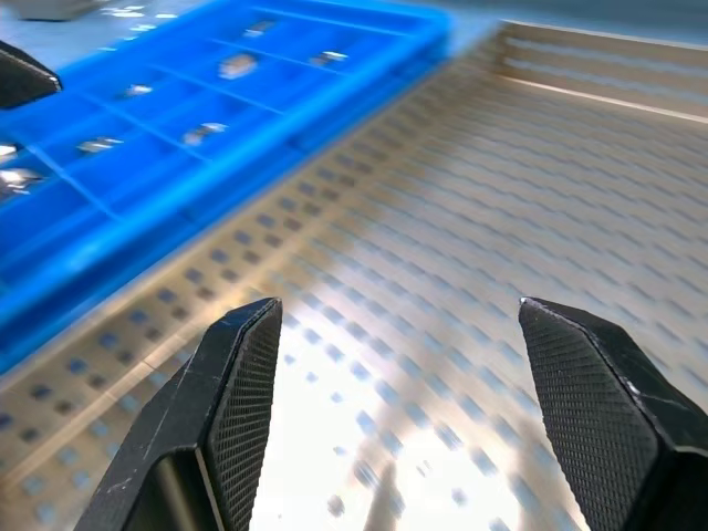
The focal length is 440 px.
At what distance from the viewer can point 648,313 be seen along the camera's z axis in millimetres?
179

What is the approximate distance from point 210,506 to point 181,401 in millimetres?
15

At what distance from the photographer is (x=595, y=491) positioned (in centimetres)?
7.1

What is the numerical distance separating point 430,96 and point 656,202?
0.513ft

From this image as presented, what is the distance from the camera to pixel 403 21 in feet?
0.99

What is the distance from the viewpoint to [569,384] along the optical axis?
81 millimetres

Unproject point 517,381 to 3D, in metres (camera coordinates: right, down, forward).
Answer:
(0.067, 0.046, 0.170)

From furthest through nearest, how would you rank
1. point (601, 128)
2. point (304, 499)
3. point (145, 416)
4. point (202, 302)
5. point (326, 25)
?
1. point (326, 25)
2. point (601, 128)
3. point (202, 302)
4. point (304, 499)
5. point (145, 416)

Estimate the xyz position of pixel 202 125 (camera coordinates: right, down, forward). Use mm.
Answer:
(-98, -95, 296)

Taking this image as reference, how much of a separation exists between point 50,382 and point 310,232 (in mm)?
139

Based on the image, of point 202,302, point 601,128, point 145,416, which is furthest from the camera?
point 601,128

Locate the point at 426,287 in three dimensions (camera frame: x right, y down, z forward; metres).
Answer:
(0.038, 0.011, 0.208)

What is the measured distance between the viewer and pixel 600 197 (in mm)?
227

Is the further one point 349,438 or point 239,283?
point 239,283

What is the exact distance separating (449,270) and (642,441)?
15.4 centimetres

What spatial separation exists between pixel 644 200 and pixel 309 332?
0.18 m

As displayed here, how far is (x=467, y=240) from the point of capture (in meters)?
0.22

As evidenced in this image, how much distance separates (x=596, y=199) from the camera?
0.23 metres

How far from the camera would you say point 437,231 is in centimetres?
23.2

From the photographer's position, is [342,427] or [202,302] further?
[202,302]

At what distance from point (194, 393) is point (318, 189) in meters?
0.20

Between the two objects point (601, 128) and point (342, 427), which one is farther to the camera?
point (601, 128)

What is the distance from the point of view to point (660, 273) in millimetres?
190
